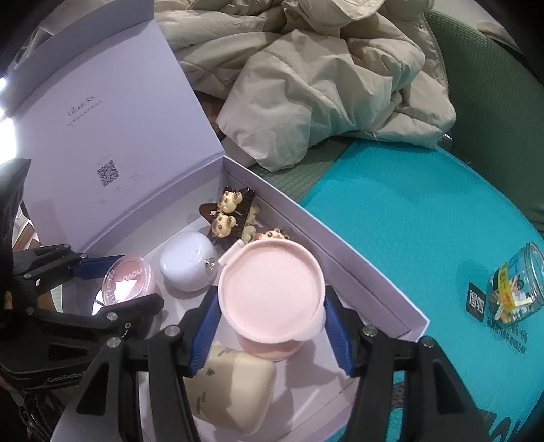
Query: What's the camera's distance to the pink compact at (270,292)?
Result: The pink compact at (270,292) appears at a camera distance of 10.6cm.
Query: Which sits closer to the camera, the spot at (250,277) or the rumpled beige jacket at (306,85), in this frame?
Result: The spot at (250,277) and the rumpled beige jacket at (306,85) differ in depth, and the closer of them is the spot at (250,277).
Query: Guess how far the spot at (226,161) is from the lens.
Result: The spot at (226,161) is at a depth of 19.4cm.
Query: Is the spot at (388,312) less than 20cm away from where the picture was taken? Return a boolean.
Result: true
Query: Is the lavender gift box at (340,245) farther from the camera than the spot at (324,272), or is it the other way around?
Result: Between the lavender gift box at (340,245) and the spot at (324,272), the one lying at greater depth is the spot at (324,272).
